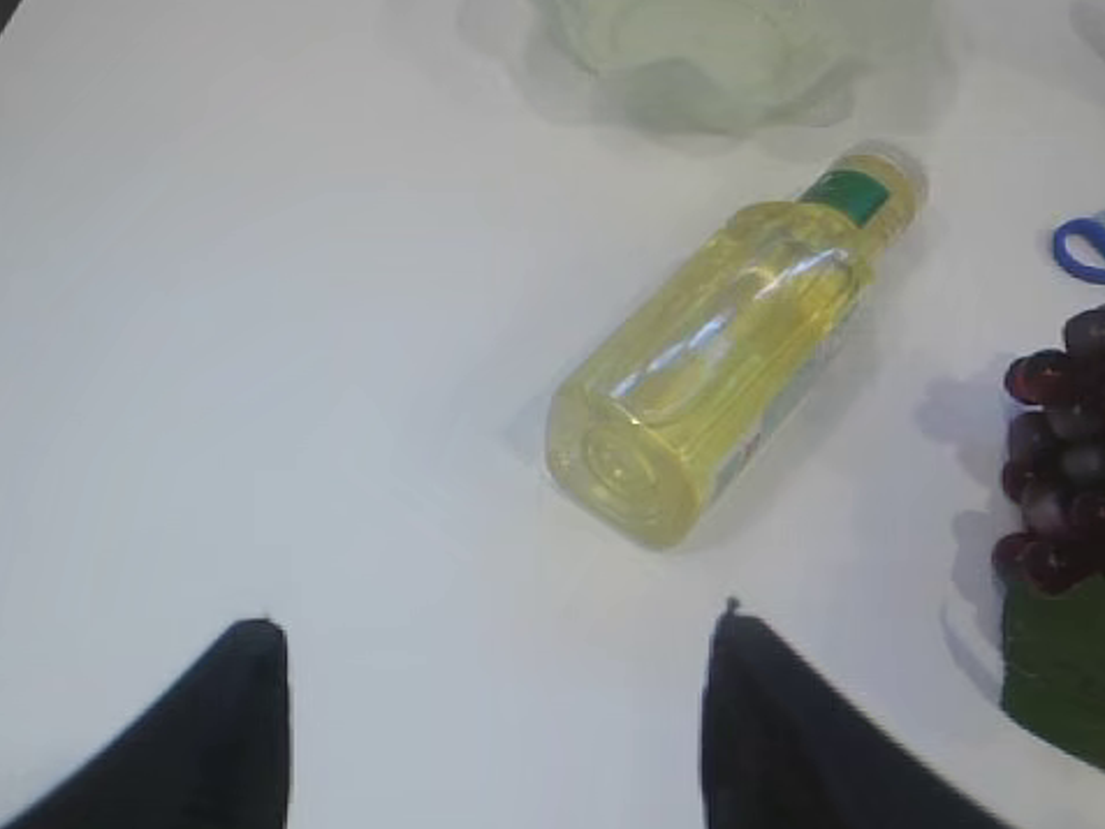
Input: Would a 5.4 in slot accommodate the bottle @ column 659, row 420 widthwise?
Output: yep
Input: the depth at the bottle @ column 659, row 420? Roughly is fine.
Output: 37 cm
